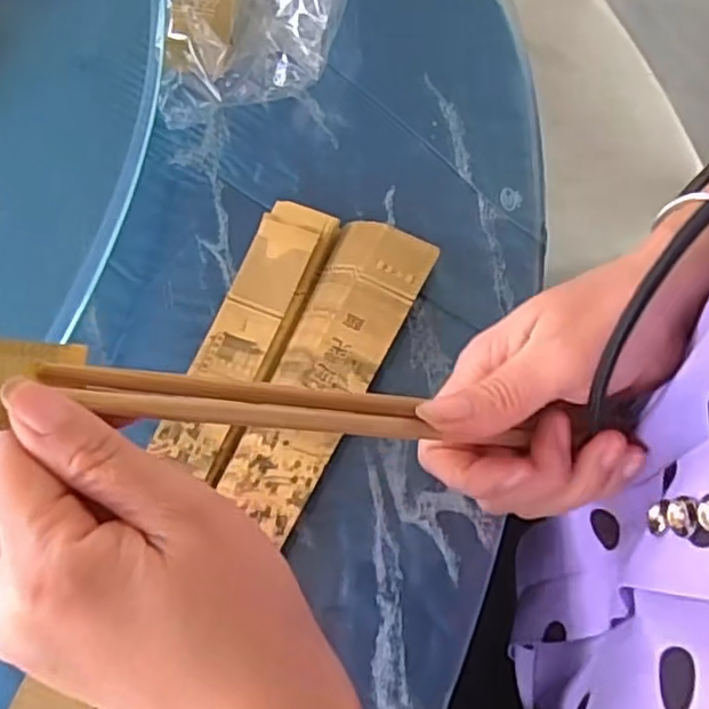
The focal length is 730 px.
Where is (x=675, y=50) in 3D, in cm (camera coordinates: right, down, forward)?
(63.3, -60.4, 137.6)

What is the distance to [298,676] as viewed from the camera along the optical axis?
8.65 inches

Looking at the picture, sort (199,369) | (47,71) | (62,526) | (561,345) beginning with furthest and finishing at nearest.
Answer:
(47,71) > (199,369) > (561,345) > (62,526)

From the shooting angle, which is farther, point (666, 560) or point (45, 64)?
point (45, 64)

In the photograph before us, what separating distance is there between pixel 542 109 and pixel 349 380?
0.587m

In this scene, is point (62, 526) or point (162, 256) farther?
point (162, 256)

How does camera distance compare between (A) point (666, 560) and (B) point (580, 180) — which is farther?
(B) point (580, 180)

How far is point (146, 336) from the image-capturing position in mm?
373

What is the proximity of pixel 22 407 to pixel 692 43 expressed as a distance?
154.8 cm

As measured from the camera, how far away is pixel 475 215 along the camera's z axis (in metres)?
0.393

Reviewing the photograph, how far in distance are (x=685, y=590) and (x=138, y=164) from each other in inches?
13.32

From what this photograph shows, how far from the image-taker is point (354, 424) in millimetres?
262

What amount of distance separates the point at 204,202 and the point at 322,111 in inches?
3.61

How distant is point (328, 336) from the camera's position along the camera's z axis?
350 mm

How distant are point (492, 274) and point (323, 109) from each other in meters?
0.145

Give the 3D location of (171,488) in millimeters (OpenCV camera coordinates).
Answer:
(-52, 35, 213)

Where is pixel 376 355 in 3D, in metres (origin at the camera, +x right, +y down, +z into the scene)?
(0.009, -0.002, 0.347)

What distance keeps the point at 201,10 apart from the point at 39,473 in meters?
0.324

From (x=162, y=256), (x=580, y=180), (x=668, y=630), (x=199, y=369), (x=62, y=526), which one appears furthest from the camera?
(x=580, y=180)

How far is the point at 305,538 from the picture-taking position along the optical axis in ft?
1.095

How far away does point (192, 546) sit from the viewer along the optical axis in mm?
207

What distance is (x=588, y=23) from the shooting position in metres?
0.863

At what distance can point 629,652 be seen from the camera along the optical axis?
0.823 feet
